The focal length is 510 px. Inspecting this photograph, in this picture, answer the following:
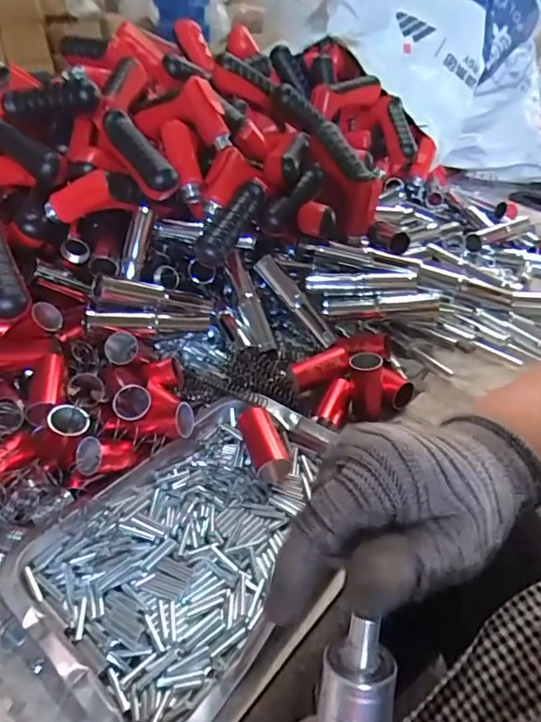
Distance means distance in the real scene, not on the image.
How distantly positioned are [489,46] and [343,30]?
267mm

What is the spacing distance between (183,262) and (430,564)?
0.521 m

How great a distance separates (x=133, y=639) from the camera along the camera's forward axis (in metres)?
0.320

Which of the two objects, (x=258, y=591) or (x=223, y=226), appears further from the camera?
(x=223, y=226)

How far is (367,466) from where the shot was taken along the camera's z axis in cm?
20.5

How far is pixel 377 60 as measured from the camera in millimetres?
849

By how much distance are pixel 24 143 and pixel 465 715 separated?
72.6 cm

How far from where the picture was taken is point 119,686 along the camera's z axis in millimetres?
304

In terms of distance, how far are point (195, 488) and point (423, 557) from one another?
25.8 centimetres

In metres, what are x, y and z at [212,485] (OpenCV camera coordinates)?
(-0.048, 0.103, 0.423)

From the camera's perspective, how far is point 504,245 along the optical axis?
2.442 feet

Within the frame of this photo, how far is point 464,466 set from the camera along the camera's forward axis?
208 mm

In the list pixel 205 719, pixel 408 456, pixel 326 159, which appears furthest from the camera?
pixel 326 159

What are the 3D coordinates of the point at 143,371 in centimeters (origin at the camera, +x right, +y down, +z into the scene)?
(-12.0, 1.0, 48.6)

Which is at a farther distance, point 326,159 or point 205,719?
point 326,159

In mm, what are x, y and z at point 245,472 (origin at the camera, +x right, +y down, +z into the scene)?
(-21, 96, 436)

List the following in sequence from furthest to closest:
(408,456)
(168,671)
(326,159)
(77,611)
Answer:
(326,159)
(77,611)
(168,671)
(408,456)

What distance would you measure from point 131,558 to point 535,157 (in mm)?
1114

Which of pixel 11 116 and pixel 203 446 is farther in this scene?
pixel 11 116

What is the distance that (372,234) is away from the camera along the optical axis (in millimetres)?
645

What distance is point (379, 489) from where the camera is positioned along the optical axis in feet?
0.654

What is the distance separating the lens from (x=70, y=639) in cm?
32.2

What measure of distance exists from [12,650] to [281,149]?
23.26 inches
